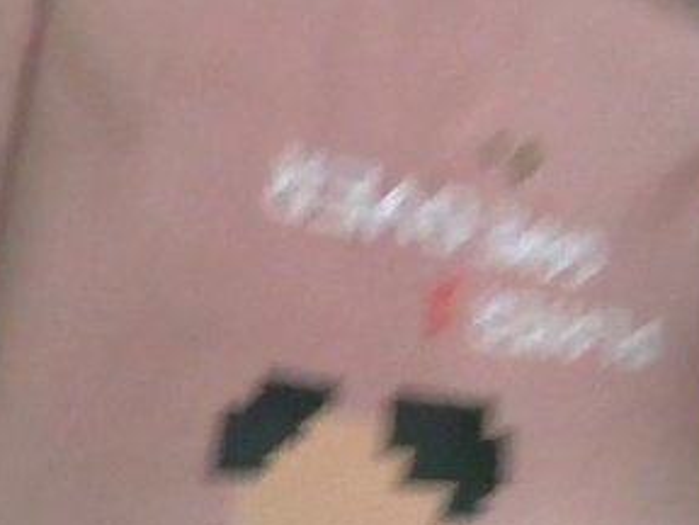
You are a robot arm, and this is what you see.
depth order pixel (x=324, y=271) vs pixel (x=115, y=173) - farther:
Pixel (x=324, y=271)
